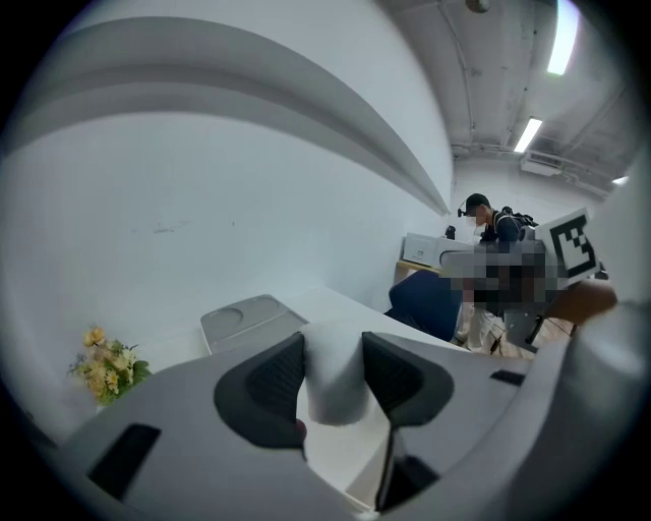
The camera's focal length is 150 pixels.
In this photo, does pixel (x=328, y=173) lie less than 900 millimeters from the point the shot was taken from? Return a boolean.
Answer:
True
Estimate the distance from the camera to pixel (x=279, y=140). Use mm.
Answer:
About 382 millimeters
How much further from the camera does pixel (x=441, y=183) appear to be than pixel (x=244, y=158)? Use mm.
Answer:
About 1229 millimeters
I want to know how far pixel (x=244, y=158) is from pixel (x=441, y=183). Use mm.
Answer:
About 2195 millimeters
Give me the range from the camera to pixel (x=286, y=192). Use mm.
Answer:
About 451 millimeters
